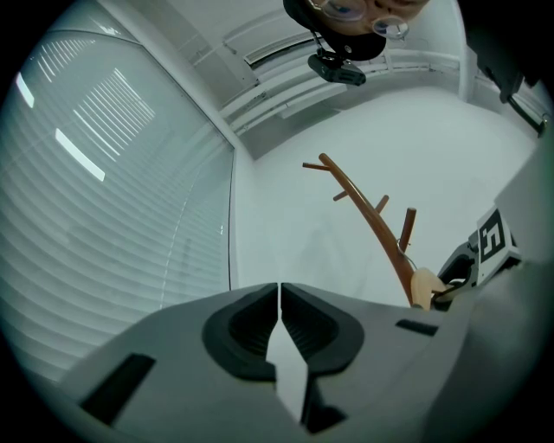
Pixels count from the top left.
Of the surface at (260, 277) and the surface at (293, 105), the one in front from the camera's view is the surface at (260, 277).
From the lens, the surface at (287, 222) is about 648 mm away.
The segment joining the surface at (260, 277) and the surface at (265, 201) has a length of 486 mm.
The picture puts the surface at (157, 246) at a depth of 195 mm.
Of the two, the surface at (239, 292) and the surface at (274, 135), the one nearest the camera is the surface at (239, 292).
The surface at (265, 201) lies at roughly 788 mm from the camera.
